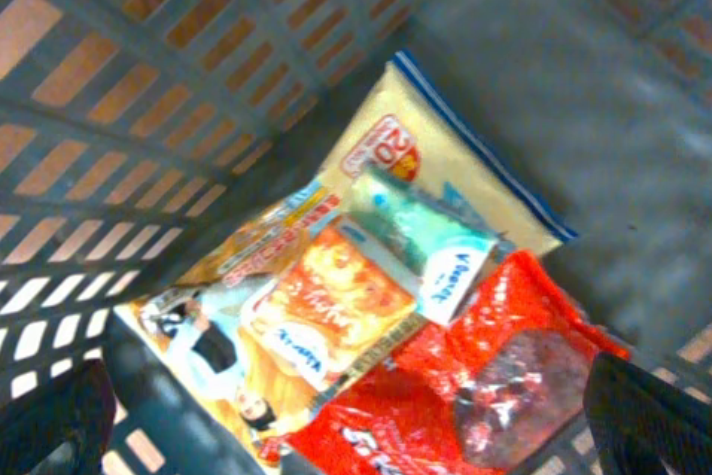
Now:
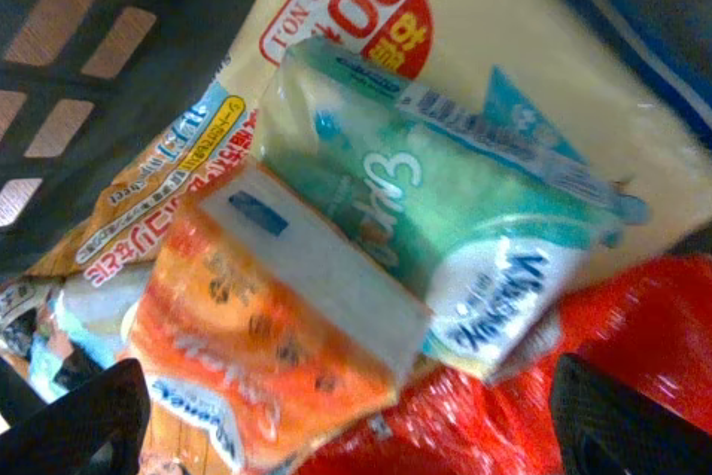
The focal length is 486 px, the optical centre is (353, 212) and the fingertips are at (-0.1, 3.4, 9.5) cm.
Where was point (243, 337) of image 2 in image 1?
[350, 283]
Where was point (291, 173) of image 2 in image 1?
[361, 220]
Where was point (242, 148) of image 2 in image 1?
[319, 213]
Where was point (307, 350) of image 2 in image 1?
[380, 286]
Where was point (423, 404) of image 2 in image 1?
[414, 347]
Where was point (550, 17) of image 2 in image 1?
[469, 160]
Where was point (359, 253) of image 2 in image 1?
[392, 254]
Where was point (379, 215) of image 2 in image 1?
[399, 239]
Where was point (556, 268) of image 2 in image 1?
[474, 260]
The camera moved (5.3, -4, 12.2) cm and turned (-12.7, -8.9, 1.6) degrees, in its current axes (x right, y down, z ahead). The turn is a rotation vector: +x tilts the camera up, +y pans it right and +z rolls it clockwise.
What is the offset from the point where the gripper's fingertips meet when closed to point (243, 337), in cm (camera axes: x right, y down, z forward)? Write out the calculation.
Same point in image 1: (350, 283)
Lens distortion: small
Without the rotation = (350, 283) rotated by (12.7, 8.9, -1.6) degrees = (427, 174)
Disparity in x = 427 − 243 = 184 px
Pixels from centre = 427 − 353 = 74 px
Depth = (focal length × move right − pixels from centre × move ahead) ÷ disparity = (486 × 5.3 − 74 × 12.2) ÷ 184 = (2575.8 − 902.8) ÷ 184 = 1673 ÷ 184 = 9.1 cm
Right of the camera = (x − centre x) × depth ÷ focal length = (243 − 353) × 9.1 ÷ 486 = -2.1 cm
Down from the camera = (y − centre y) × depth ÷ focal length = (337 − 212) × 9.1 ÷ 486 = 2.3 cm
Offset = (right, down, depth) − fingertips = (-2.1, 2.3, 9.1) − (-0.1, 3.4, 9.5) = (-2.0, -1.1, -0.4) cm
If I closed now, would that point be between the fingertips? maybe
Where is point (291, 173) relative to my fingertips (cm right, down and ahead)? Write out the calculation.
Same point in image 1: (361, 220)
Lens distortion: small
Without the rotation = (361, 220) rotated by (12.7, 8.9, -1.6) degrees = (437, 109)
Disparity in x = 437 − 291 = 146 px
Pixels from centre = 437 − 353 = 84 px
Depth = (focal length × move right − pixels from centre × move ahead) ÷ disparity = (486 × 5.3 − 84 × 12.2) ÷ 146 = (2575.8 − 1024.8) ÷ 146 = 1551 ÷ 146 = 10.6 cm
Right of the camera = (x − centre x) × depth ÷ focal length = (291 − 353) × 10.6 ÷ 486 = -1.4 cm
Down from the camera = (y − centre y) × depth ÷ focal length = (173 − 212) × 10.6 ÷ 486 = -0.9 cm
Offset = (right, down, depth) − fingertips = (-1.4, -0.9, 10.6) − (-0.1, 3.4, 9.5) = (-1.3, -4.3, 1.1) cm
If I closed now, would that point be between the fingertips? no
